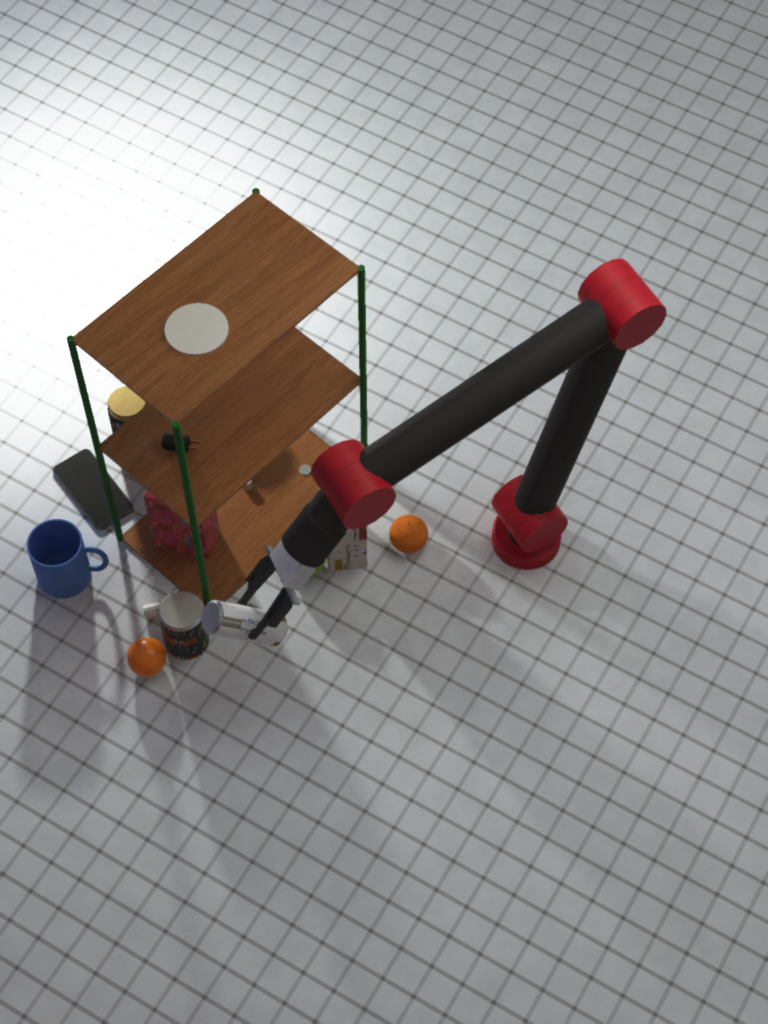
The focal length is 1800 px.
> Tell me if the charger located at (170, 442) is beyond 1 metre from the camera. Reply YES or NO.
YES
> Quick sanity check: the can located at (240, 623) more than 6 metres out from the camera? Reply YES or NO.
NO
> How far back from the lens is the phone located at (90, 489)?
around 3.11 metres
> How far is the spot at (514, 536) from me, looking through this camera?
around 2.97 metres
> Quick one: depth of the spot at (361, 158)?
around 3.51 metres
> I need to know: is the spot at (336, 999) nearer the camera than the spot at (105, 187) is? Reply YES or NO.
YES
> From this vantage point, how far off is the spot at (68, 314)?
around 3.32 metres
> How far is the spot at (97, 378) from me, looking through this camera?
around 3.24 metres
